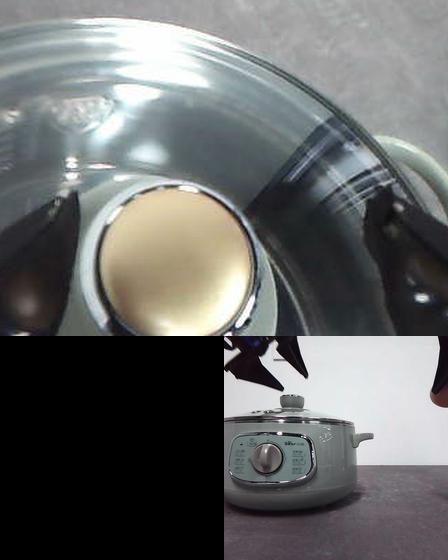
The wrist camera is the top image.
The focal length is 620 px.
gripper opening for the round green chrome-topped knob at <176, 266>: 1.5in
